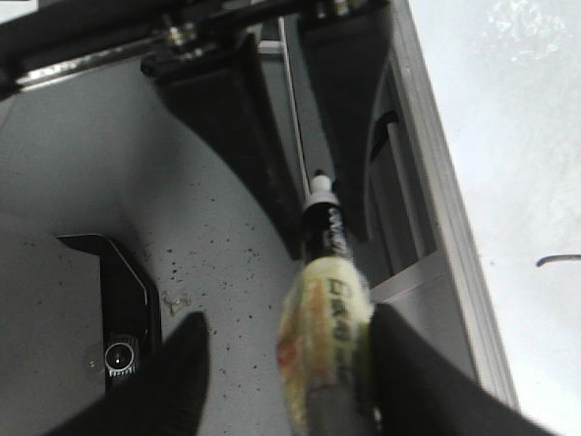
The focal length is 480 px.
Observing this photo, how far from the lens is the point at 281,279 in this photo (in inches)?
43.06

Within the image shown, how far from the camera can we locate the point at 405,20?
14.08 inches

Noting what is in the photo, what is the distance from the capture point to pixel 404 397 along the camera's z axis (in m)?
0.094

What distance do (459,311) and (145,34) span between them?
250 millimetres

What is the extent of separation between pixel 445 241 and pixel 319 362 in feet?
0.733

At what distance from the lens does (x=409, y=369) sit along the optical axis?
91 millimetres

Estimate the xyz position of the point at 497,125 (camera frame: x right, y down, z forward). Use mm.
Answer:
(130, -58, 303)

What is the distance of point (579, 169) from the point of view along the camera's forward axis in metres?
0.271

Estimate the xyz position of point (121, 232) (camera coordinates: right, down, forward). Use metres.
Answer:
(-0.373, 0.031, 1.065)

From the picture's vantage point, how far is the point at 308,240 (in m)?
0.141

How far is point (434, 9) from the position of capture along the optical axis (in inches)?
13.64

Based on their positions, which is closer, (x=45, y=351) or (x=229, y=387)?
(x=45, y=351)

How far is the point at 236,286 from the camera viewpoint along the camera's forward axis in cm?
107.0

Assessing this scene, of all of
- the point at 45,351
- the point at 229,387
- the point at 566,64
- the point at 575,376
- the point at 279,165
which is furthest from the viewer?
the point at 229,387

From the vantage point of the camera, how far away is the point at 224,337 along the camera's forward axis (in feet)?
3.373

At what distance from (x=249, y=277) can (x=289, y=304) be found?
96.1cm

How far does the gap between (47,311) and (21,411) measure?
0.439 ft

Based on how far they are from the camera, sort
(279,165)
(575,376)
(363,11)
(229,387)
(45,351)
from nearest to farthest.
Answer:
(363,11)
(279,165)
(575,376)
(45,351)
(229,387)

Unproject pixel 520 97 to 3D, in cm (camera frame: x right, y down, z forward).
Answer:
(14.1, -7.4, 29.7)

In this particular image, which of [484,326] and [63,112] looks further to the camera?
[63,112]

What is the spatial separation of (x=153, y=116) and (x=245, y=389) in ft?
2.221

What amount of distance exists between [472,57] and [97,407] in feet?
1.050
